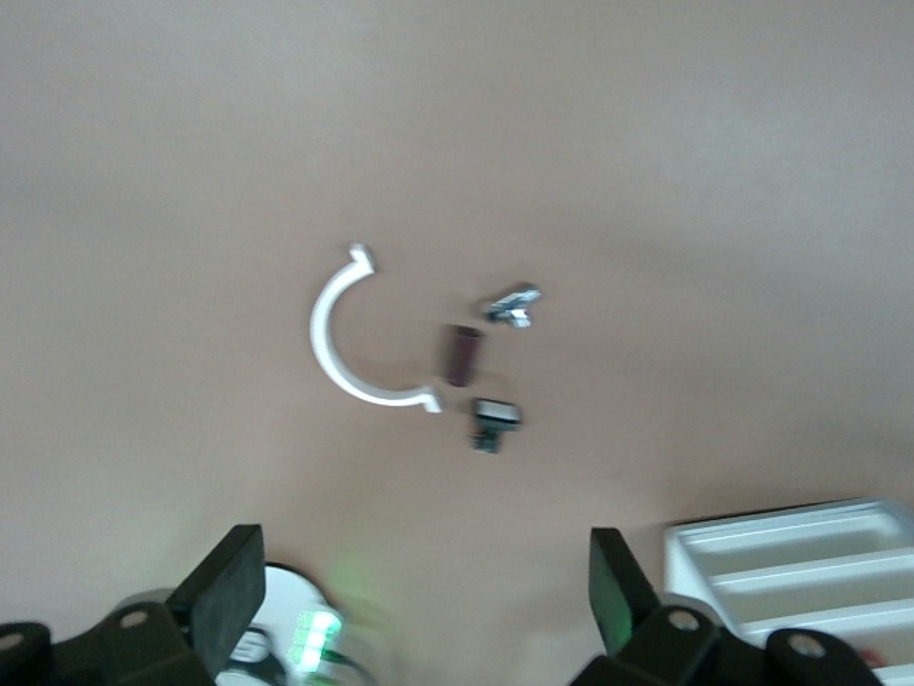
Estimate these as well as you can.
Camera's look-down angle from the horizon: 68 degrees
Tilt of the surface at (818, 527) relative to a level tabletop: 1 degree
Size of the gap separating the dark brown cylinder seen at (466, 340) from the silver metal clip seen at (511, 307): 0.017 m
